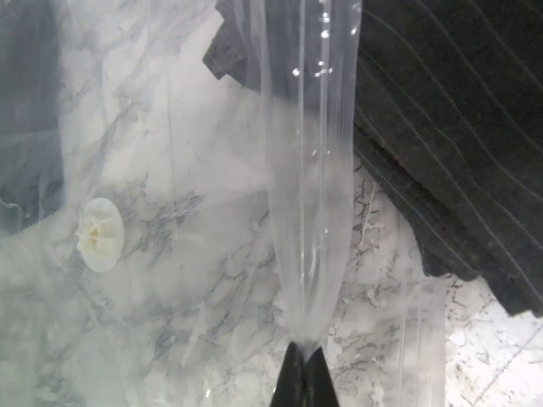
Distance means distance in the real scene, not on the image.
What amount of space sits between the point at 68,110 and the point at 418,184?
278 millimetres

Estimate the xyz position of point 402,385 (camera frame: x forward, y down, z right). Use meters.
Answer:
(0.126, 0.083, 0.064)

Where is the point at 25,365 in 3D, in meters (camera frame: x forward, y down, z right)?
(0.269, 0.137, -0.221)

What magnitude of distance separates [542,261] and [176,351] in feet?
0.674

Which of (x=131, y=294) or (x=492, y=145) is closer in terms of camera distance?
(x=492, y=145)

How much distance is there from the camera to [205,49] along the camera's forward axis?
0.602ft

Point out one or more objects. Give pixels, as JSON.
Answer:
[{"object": "vacuum bag", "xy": [311, 144]}]

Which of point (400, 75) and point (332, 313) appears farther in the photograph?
point (332, 313)

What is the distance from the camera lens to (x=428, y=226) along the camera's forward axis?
0.099 metres

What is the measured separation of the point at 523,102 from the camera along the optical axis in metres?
0.081

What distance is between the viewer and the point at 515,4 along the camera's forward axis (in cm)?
7.7

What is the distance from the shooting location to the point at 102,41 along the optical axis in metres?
0.227

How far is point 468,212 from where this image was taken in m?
0.089

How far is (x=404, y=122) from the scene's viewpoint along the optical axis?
0.313ft

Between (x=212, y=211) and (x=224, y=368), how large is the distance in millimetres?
94

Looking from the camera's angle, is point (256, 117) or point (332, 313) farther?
point (256, 117)

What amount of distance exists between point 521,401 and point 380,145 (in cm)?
11.9

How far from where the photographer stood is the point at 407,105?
0.095 m
